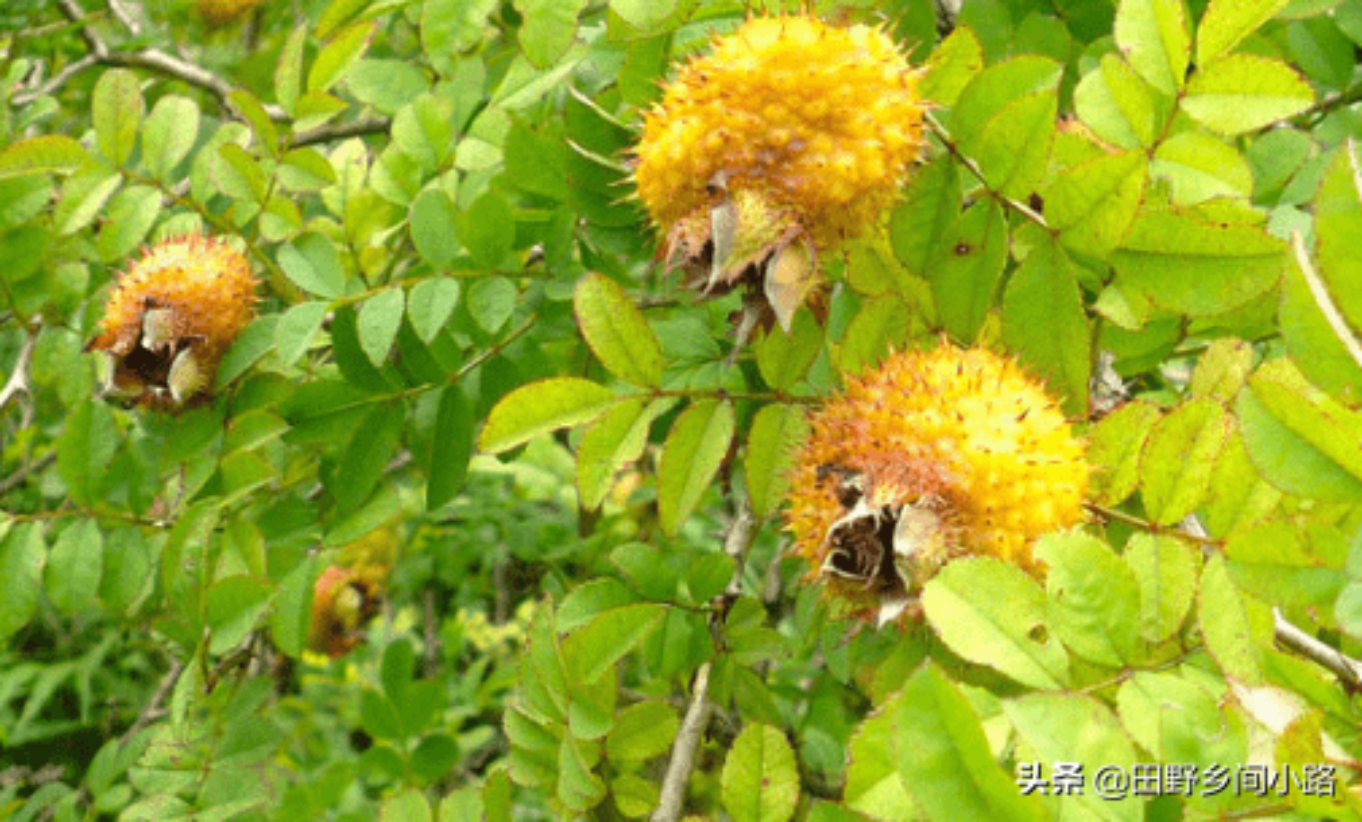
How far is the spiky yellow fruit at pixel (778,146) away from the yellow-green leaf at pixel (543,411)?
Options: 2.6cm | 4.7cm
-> 4.7cm
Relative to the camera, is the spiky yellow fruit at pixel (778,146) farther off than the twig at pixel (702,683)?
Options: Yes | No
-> No
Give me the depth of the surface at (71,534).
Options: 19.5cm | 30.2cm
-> 30.2cm
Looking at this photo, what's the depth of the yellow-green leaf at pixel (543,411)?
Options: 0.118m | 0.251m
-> 0.251m
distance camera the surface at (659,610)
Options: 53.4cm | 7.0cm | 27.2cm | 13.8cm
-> 27.2cm
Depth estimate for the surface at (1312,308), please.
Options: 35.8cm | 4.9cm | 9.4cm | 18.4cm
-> 18.4cm
